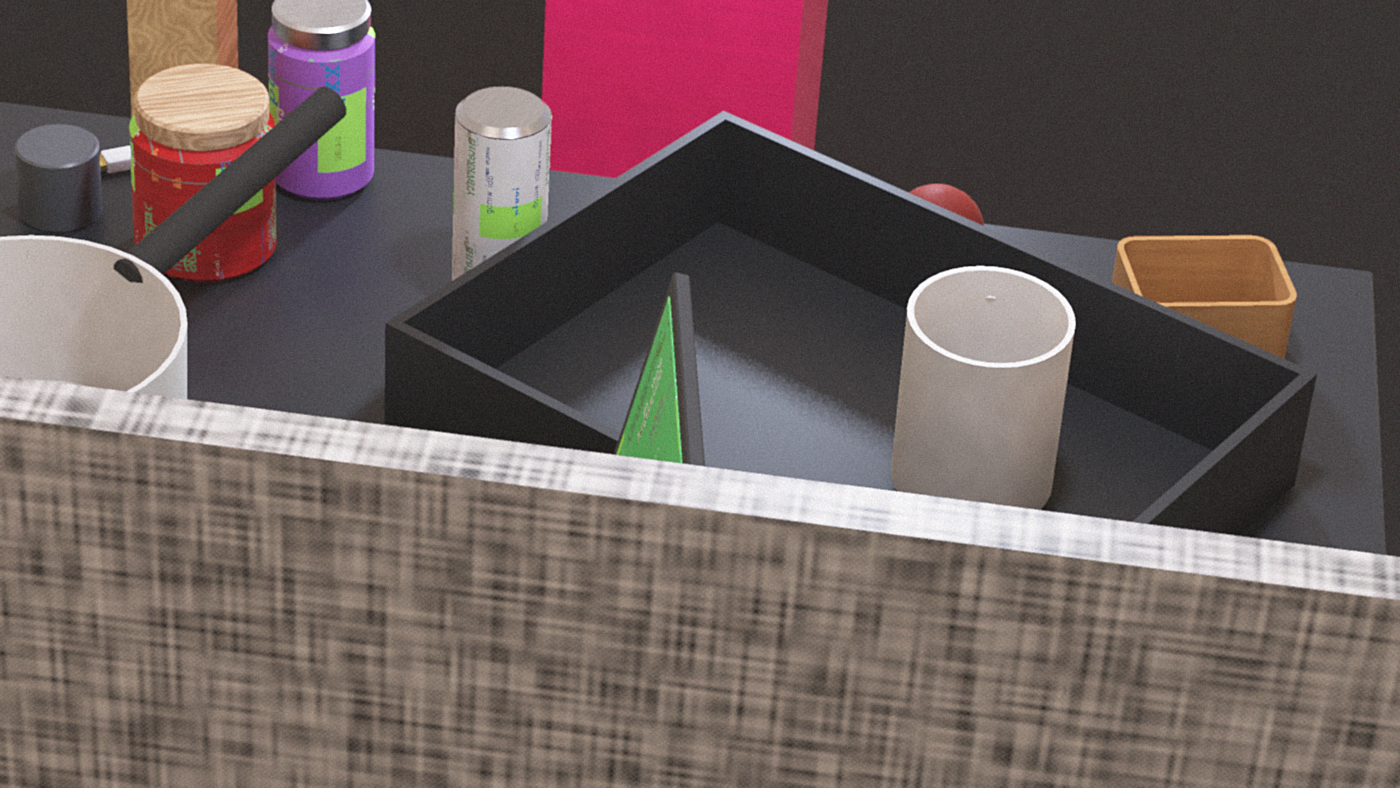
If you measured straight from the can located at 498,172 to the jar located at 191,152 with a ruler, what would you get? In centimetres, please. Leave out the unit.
18

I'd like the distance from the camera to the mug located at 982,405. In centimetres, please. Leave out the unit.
176

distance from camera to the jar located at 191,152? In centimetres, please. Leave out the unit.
192

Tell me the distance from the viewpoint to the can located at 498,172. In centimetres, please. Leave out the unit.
188

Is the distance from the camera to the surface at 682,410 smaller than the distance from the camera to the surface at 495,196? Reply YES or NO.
YES.

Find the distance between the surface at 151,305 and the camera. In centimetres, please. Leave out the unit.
182

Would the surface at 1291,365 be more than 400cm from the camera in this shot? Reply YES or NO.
NO.

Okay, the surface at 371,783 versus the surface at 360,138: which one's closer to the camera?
surface at 371,783

